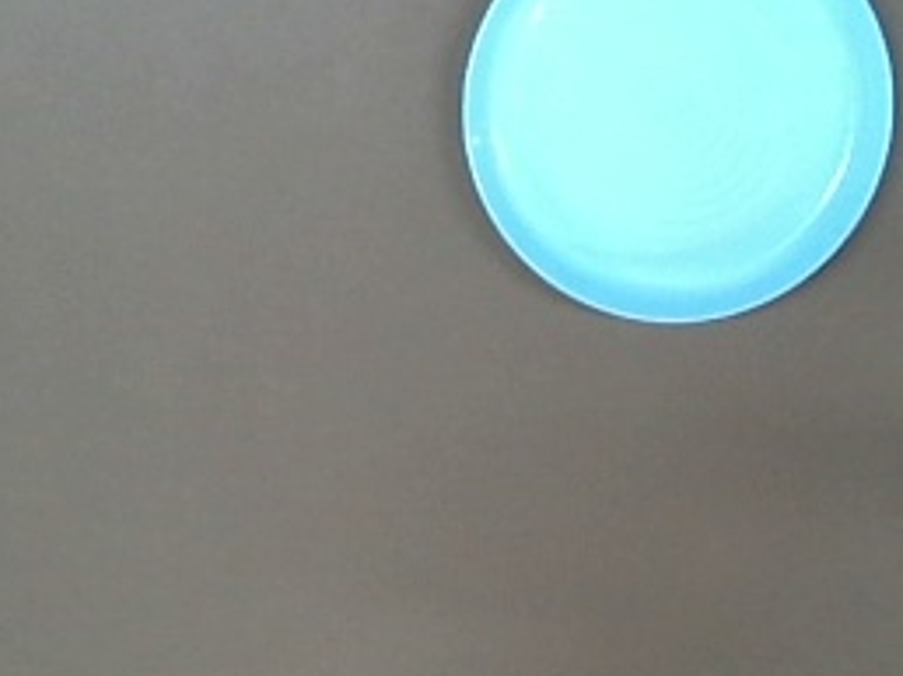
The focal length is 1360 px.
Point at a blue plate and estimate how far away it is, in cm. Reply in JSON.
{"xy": [677, 85], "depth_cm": 59.6}
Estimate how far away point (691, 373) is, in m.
0.628
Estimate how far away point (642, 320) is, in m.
0.625
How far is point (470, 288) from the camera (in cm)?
62.9
